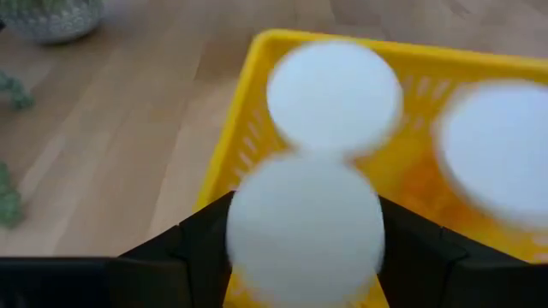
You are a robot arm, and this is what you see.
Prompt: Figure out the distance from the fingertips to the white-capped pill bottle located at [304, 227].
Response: That's about 31 mm.

